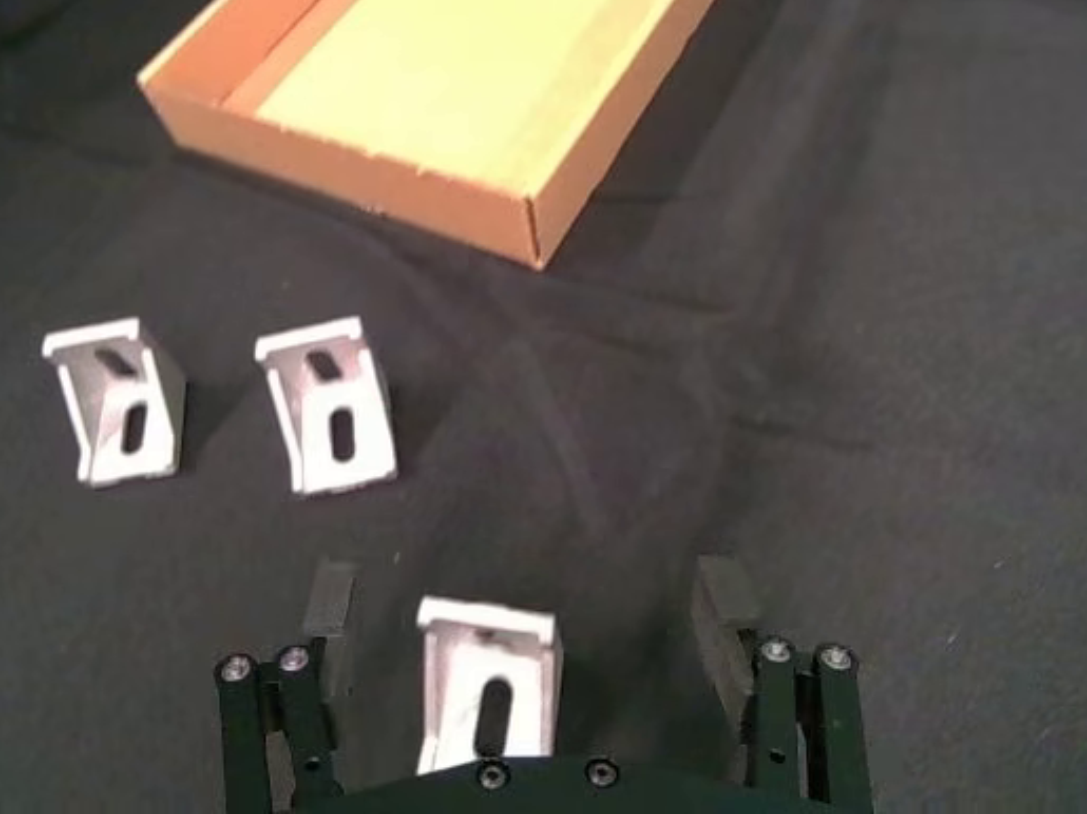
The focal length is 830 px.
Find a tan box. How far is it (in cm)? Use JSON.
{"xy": [444, 55], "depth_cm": 40.1}
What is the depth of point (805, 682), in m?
0.13
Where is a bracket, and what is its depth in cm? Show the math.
Position in the image: (123, 386)
Endpoints: (105, 322), (134, 478)
Size in the image = √((134 - 105)² + (478 - 322)²) = 159 px
Actual size ≈ 5.6 cm
Depth = focal length × actual size / size in the image = 830 × 5.6 / 159 = 29.2 cm
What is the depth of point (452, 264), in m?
0.33
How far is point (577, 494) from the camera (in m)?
0.27
